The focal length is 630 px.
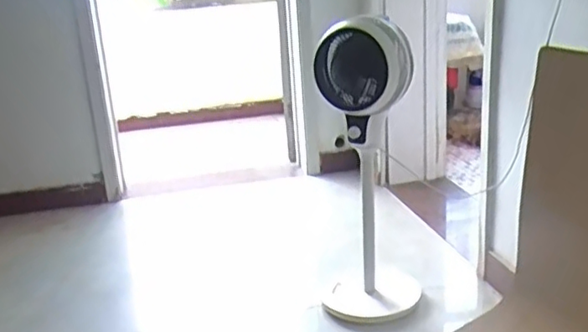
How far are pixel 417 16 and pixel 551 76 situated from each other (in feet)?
3.42

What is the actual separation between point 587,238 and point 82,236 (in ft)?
4.45

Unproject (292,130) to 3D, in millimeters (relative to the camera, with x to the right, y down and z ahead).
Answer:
(-4, -120, 2131)

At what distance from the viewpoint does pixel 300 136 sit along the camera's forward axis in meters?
2.12

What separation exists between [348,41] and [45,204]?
101.1 centimetres

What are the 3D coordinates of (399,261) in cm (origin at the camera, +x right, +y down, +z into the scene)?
(28.8, 25.8, 170.9)

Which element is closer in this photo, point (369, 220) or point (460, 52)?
point (369, 220)

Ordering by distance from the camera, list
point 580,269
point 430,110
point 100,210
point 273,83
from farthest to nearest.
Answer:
point 273,83, point 430,110, point 100,210, point 580,269

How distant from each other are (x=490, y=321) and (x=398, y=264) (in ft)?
2.42

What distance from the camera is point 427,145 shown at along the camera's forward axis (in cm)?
213.2

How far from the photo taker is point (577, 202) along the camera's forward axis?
92.8cm

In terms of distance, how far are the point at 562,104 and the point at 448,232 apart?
132.7 centimetres

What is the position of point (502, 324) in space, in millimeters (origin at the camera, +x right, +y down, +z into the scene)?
(315, 240, 950)

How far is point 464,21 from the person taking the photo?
2430mm

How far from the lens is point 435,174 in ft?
7.19

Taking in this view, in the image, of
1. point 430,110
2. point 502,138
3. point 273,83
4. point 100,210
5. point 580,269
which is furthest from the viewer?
point 273,83

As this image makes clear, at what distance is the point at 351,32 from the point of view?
126.0cm

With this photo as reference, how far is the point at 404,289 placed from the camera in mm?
1653

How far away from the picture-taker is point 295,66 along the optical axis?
6.448 feet

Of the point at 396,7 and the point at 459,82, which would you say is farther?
the point at 459,82

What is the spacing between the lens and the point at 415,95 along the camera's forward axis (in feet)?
6.64

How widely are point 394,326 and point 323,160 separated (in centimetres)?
73.6

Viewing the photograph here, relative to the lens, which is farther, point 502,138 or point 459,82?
point 459,82
